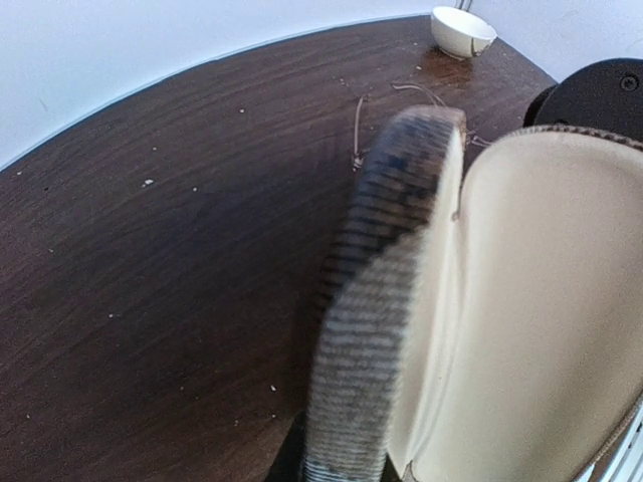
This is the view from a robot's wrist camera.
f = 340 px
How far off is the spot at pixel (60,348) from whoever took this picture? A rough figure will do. Approximately 22 centimeters.
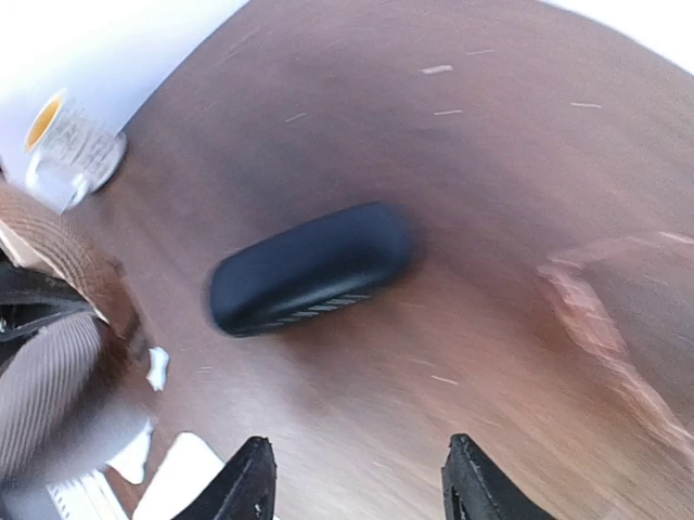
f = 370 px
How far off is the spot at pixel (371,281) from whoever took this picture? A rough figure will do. Approximately 23 centimeters.
